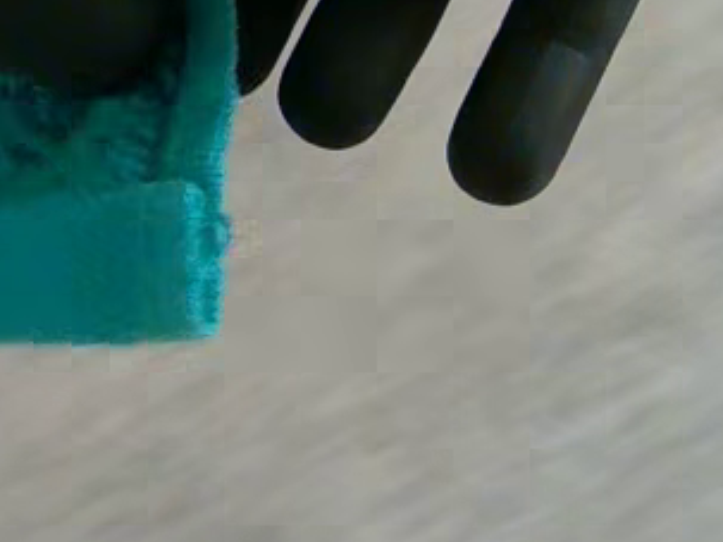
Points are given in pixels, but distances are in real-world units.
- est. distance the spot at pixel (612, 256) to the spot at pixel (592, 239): 1.7 centimeters
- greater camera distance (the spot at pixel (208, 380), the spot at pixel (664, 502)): the spot at pixel (664, 502)
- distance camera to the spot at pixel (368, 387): 60.7 centimeters
